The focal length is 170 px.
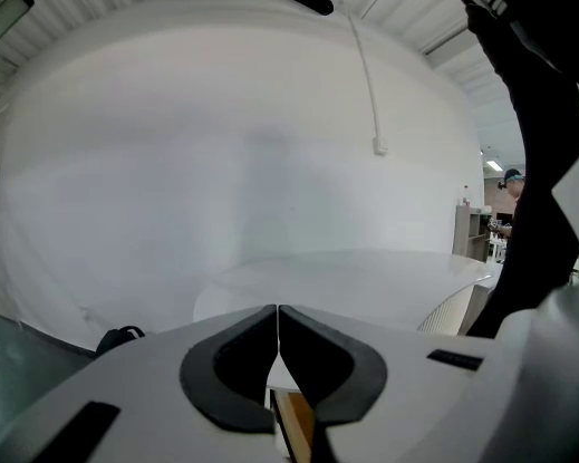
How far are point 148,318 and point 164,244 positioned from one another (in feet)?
1.316

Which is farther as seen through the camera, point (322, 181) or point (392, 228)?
point (392, 228)

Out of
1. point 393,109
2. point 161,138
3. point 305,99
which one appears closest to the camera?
point 161,138

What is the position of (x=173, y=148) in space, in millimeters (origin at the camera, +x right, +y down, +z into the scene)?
(-476, -339, 559)

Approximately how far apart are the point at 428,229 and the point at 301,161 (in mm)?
925

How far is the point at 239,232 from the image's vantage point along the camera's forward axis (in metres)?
0.669

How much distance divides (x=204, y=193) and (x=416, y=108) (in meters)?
1.361

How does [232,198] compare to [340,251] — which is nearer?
[232,198]

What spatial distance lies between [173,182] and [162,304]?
1.814 ft

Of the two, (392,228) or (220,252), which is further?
(392,228)

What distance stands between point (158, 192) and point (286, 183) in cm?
53.6

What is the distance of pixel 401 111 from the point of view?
30.57 inches

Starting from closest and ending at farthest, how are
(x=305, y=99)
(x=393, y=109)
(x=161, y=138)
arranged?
1. (x=161, y=138)
2. (x=305, y=99)
3. (x=393, y=109)

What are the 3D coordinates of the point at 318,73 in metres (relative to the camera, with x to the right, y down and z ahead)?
(0.158, -0.787, 0.642)

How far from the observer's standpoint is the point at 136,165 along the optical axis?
20.79 inches

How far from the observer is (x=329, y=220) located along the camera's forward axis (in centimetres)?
74.3

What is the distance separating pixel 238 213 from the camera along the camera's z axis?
25.91 inches

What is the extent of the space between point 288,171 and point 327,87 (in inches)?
19.46

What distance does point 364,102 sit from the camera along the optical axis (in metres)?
0.715

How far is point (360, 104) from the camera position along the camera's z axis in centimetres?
71.2

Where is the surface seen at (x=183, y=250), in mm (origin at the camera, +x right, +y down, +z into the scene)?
(-439, 83, 627)

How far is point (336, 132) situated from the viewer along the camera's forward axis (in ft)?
2.299

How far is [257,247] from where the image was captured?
2.274ft
